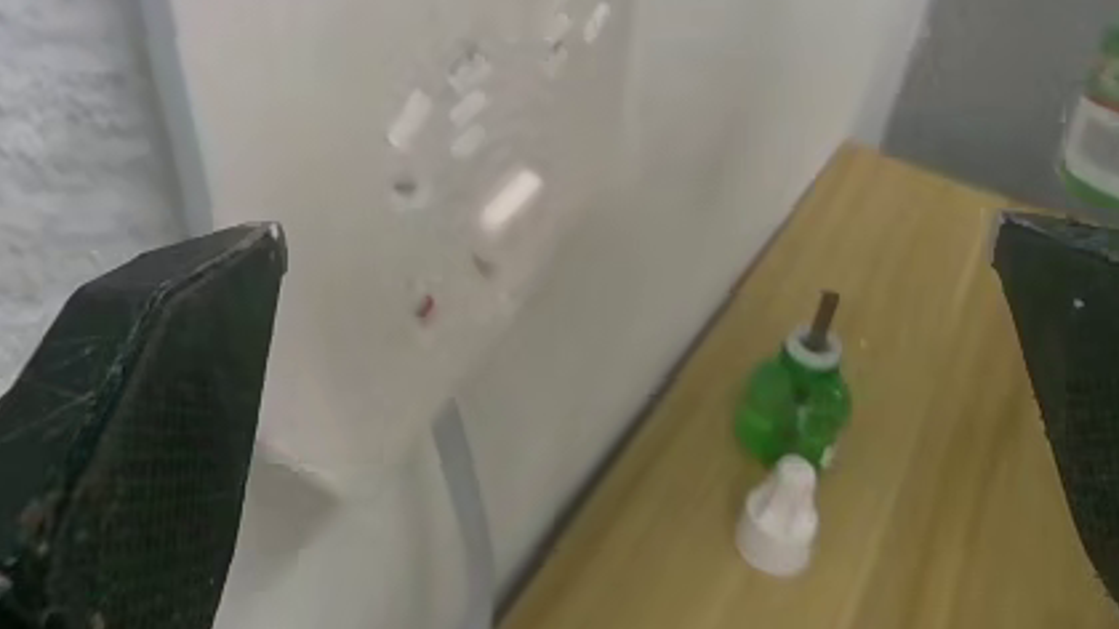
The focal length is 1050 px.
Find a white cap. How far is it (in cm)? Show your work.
Location: (773, 515)
Edge pixels: (776, 465), (776, 577)
Size in the image = 577 - 465 = 112 px
Actual size ~ 3.8 cm
Distance from the camera = focal length * actual size / size in the image = 1050 * 3.8 / 112 = 35.6 cm
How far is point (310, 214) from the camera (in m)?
0.137
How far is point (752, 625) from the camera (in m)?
0.345
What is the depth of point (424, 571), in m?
0.261
